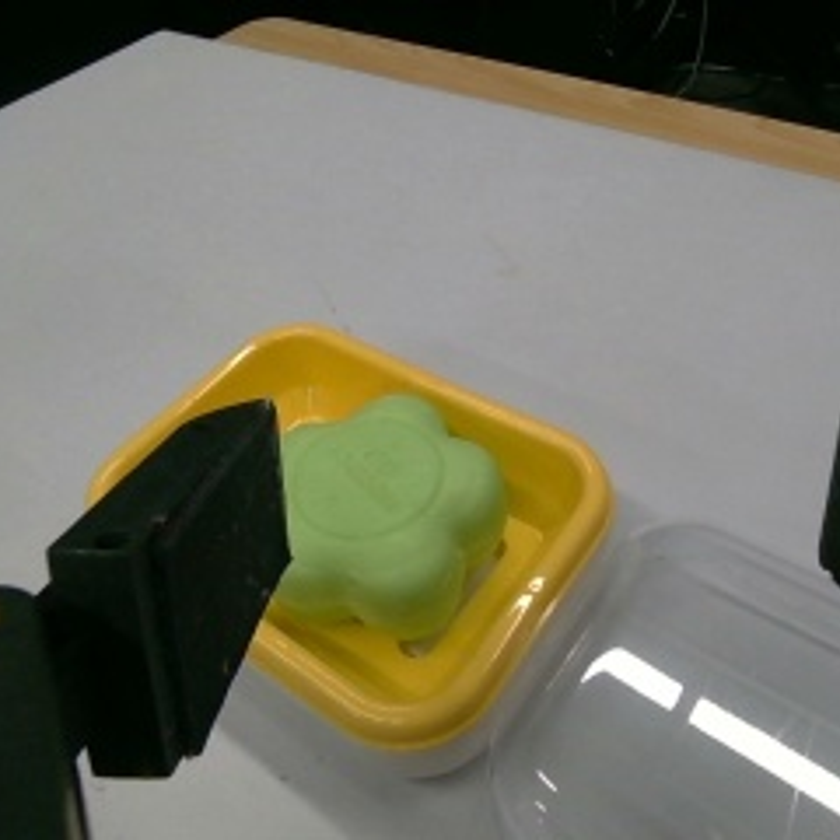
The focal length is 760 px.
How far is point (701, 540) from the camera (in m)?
0.221
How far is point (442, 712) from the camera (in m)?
0.161
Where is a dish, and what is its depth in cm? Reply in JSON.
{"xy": [544, 607], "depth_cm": 17.7}
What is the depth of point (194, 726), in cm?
7.1
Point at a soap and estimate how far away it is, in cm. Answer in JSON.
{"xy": [383, 512], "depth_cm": 18.4}
